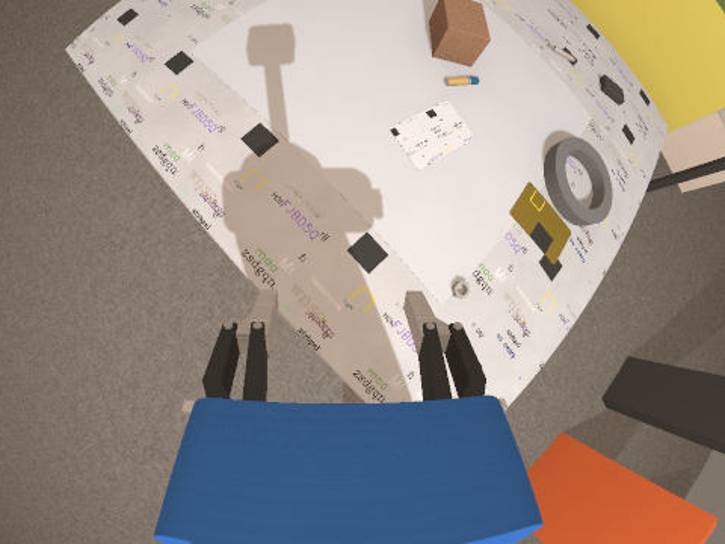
From the lens, the plug near (562, 53) is about 36.8 centimetres away.
From the viewpoint of this photo, the battery near (461, 80) is 32.8 centimetres away.
Behind the block near (612, 89), at a greater camera distance, sits the spot at (107, 506), by 64.7 centimetres.
Along the camera's viewing axis, the nut near (465, 289) is 32.2 centimetres out.
